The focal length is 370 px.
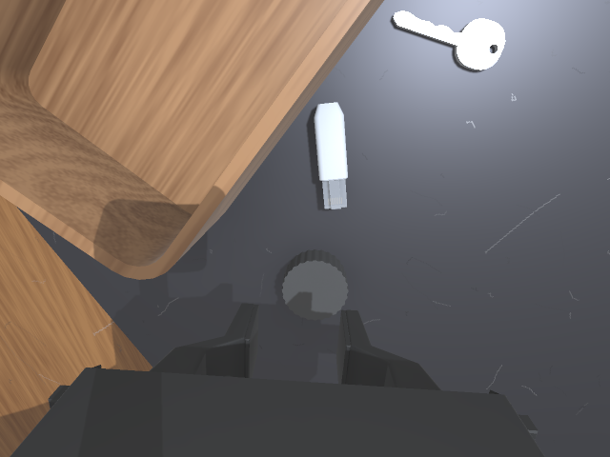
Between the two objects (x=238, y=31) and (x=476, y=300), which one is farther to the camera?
(x=476, y=300)

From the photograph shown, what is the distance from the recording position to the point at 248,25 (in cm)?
17.1

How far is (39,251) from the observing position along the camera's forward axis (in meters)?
0.213

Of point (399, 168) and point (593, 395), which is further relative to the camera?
point (593, 395)

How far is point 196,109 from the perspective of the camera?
18.3cm

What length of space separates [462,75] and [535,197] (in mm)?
75

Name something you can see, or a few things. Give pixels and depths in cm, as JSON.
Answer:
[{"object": "cap", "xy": [315, 285], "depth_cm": 19.5}, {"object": "plug", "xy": [332, 153], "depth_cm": 17.8}, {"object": "key", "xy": [463, 41], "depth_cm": 17.0}]

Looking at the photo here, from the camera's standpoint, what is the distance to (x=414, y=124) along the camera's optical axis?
184 millimetres

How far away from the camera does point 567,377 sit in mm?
225

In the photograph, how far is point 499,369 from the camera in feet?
0.738

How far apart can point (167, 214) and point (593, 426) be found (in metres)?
0.290

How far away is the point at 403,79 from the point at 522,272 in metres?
0.125

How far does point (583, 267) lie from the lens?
0.667 ft

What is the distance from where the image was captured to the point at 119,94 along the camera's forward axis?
18.3 cm

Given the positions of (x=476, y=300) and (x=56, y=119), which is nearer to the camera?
(x=56, y=119)

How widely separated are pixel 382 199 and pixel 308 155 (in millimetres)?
46

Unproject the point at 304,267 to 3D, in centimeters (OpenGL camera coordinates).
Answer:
(0.0, -2.0, -19.2)

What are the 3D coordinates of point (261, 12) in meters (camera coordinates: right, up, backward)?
(-0.020, 0.100, -0.170)
